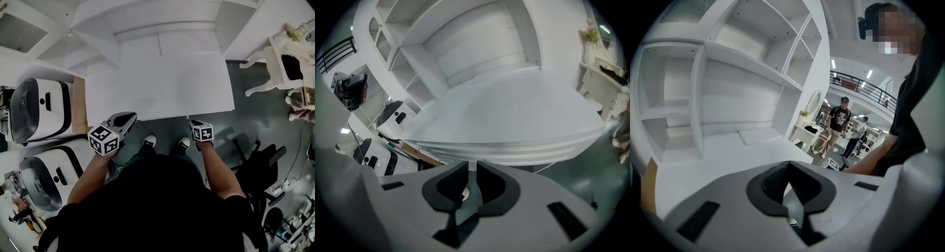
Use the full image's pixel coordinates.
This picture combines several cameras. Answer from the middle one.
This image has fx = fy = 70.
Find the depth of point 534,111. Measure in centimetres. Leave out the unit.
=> 13.0
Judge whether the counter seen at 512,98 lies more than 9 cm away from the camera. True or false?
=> True.
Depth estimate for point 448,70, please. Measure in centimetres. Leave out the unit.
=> 55.4
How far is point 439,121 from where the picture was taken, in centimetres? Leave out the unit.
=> 29.0
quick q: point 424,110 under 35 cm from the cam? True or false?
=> False.
